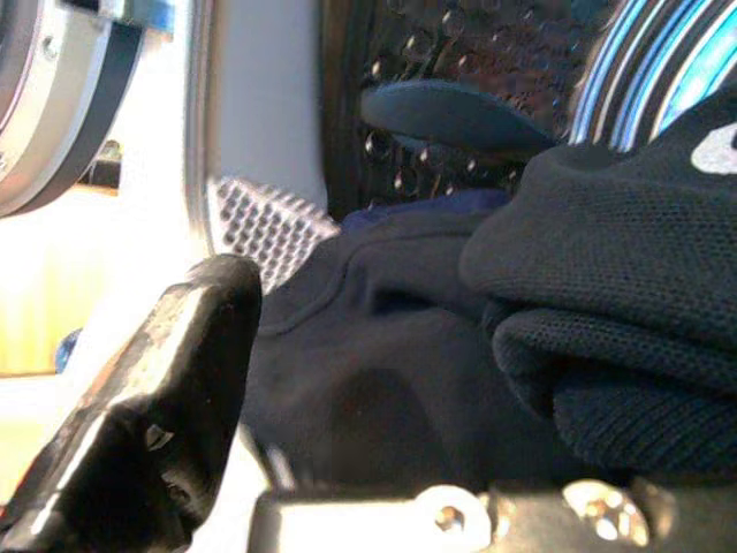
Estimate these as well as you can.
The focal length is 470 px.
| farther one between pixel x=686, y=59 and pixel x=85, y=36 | pixel x=686, y=59 |
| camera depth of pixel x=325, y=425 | 0.11 metres |
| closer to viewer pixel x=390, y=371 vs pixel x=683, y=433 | pixel x=683, y=433 |
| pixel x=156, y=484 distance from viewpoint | 0.06 metres |
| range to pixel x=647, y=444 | 0.06 metres |
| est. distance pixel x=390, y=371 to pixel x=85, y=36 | 0.24 metres |
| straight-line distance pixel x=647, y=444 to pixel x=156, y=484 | 0.07 metres |
